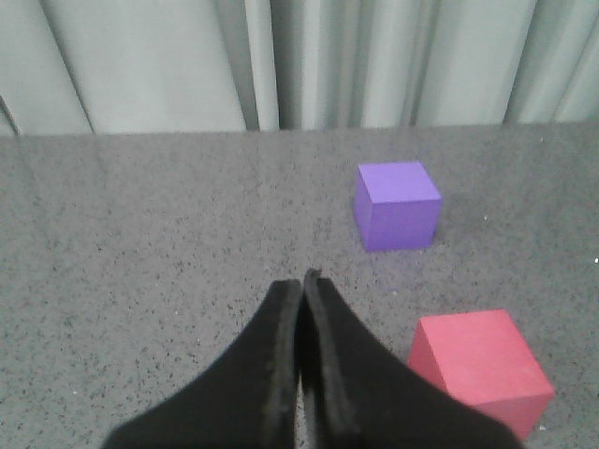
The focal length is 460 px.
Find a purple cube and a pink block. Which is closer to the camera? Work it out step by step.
Purple cube: pixel (398, 198), depth ≈ 39.3 cm
Pink block: pixel (474, 355), depth ≈ 27.3 cm
Compare the depths: 27.3 < 39.3
Closer: pink block
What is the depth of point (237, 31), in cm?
55.8
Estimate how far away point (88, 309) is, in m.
0.376
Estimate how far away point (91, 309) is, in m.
0.376
